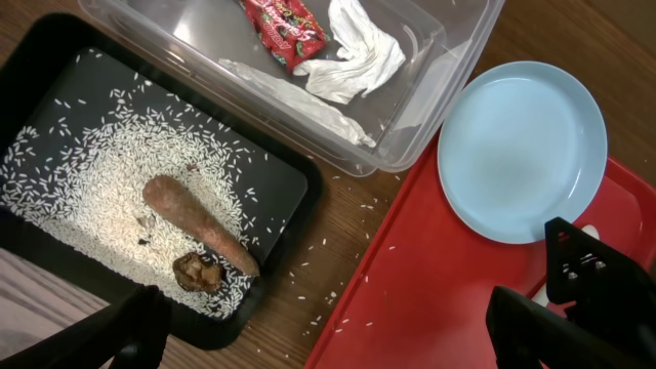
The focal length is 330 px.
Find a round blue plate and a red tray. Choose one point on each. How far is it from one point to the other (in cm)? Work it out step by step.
Round blue plate: pixel (523, 148), depth ~ 35.9 cm
Red tray: pixel (432, 270), depth ~ 34.9 cm
Gap in the image plane ~ 16.5 cm
Depth gap = 35.9 - 34.9 = 1.0 cm
Total distance = sqrt(gap in the image plane**2 + depth gap**2) = sqrt(16.5**2 + 1.0**2) = 16.5 cm
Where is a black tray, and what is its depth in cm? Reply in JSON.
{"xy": [59, 36], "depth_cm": 28.9}
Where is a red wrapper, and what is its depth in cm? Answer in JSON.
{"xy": [290, 32], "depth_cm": 31.0}
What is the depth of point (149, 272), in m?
0.302
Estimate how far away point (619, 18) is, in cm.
39.4
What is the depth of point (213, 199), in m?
0.314
